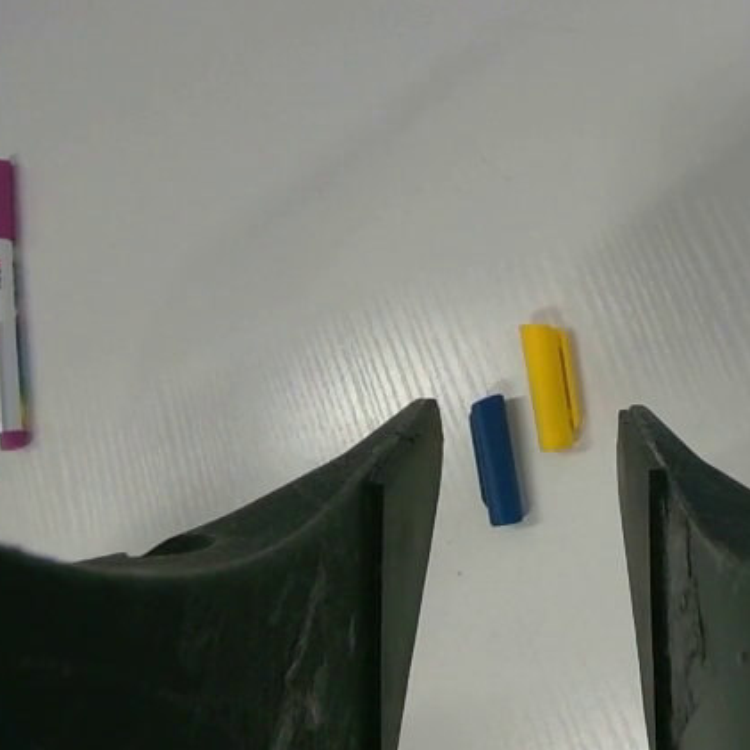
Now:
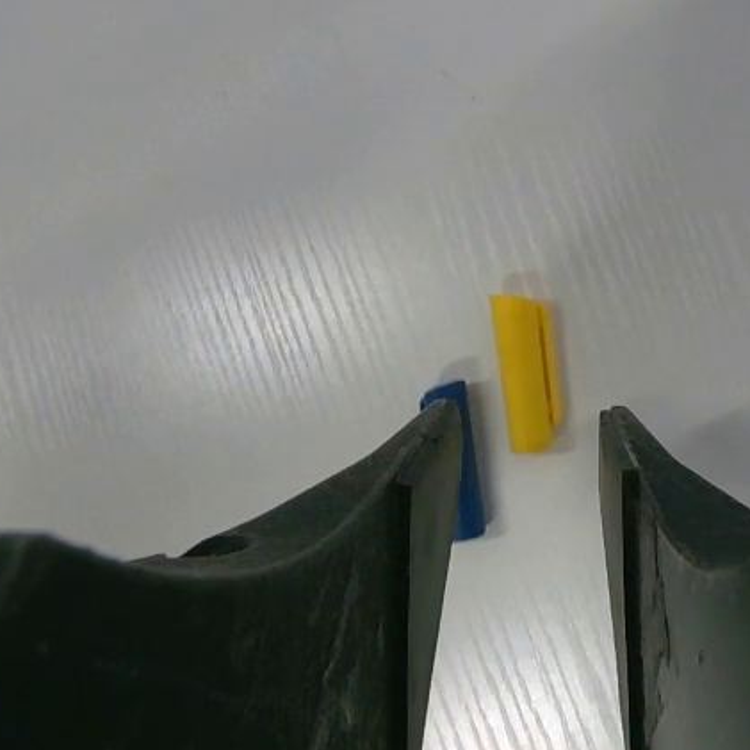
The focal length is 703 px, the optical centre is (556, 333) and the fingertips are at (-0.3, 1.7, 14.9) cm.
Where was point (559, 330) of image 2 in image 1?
[576, 350]
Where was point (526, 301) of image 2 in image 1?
[548, 329]
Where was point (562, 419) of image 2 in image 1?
[581, 423]
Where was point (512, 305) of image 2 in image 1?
[537, 332]
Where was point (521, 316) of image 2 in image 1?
[544, 340]
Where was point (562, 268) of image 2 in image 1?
[576, 301]
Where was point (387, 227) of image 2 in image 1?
[442, 280]
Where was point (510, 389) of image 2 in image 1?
[537, 399]
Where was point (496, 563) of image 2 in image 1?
[534, 549]
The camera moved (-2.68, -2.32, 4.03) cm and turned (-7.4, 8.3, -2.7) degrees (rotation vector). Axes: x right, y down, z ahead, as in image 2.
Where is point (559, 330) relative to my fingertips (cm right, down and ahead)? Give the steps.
Same point in image 1: (576, 350)
Lens distortion: small
Without the rotation = (576, 350) rotated by (7.4, -8.3, 2.7) degrees = (475, 257)
Disparity in x = 475 - 559 = -84 px
Pixels from centre = 475 - 556 = -81 px
Depth = (focal length * move right - pixels from centre * move ahead) / disparity = (703 * (-2.68) - (-81) * 4.03) / (-84) = (-1884.04 - (-326.43)) / (-84) = -1557.61 / (-84) = 18.5 cm
Right of the camera = (x - centre x) * depth / focal length = (559 - 556) * 18.5 / 703 = 0.1 cm
Down from the camera = (y - centre y) * depth / focal length = (330 - 333) * 18.5 / 703 = -0.1 cm
From the fingertips = (right, down, depth) - fingertips = (0.1, -0.1, 18.5) - (-0.3, 1.7, 14.9) = (0.4, -1.8, 3.6) cm
Would the fingertips close on that exact spot? no
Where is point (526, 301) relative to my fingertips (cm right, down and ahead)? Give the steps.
Same point in image 1: (548, 329)
Lens distortion: small
Without the rotation = (548, 329) rotated by (7.4, -8.3, 2.7) degrees = (447, 234)
Disparity in x = 447 - 526 = -79 px
Pixels from centre = 447 - 556 = -109 px
Depth = (focal length * move right - pixels from centre * move ahead) / disparity = (703 * (-2.68) - (-109) * 4.03) / (-79) = (-1884.04 - (-439.27)) / (-79) = -1444.77 / (-79) = 18.3 cm
Right of the camera = (x - centre x) * depth / focal length = (526 - 556) * 18.3 / 703 = -0.8 cm
Down from the camera = (y - centre y) * depth / focal length = (301 - 333) * 18.3 / 703 = -0.8 cm
From the fingertips = (right, down, depth) - fingertips = (-0.8, -0.8, 18.3) - (-0.3, 1.7, 14.9) = (-0.5, -2.5, 3.4) cm
Would the fingertips close on that exact spot? no
